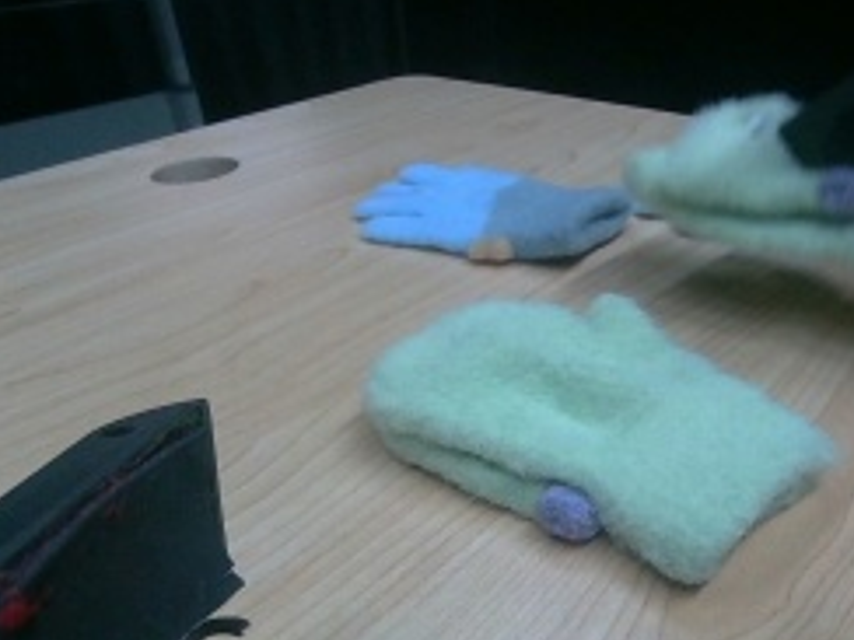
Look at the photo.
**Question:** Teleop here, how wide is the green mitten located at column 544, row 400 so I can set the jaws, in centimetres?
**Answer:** 10.5 centimetres

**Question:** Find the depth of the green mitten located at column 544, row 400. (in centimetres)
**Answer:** 20.0 centimetres

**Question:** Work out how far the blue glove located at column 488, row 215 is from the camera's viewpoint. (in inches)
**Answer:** 13.1 inches

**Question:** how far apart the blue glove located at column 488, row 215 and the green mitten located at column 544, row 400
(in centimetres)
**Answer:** 15.7 centimetres

